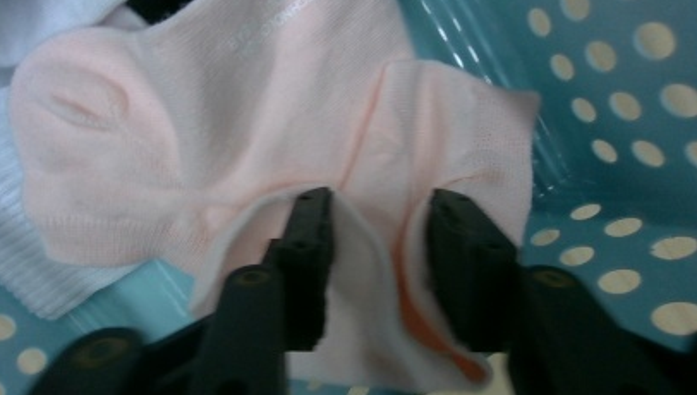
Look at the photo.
How much farther from the viewer is the spot at pixel (x=217, y=146) than the spot at pixel (x=682, y=69)?
Answer: 2.4 cm
How far off is the spot at pixel (x=143, y=40) from whoever took this picture?
Answer: 8.4 cm
Tell me the distance from the camera to the spot at pixel (x=553, y=81).
Answer: 11.7 cm
Estimate the camera's range to the spot at pixel (x=562, y=133).
Answer: 12.8 cm
Can you tell how far the spot at pixel (x=660, y=309) is from the camera?
Answer: 8.0 cm
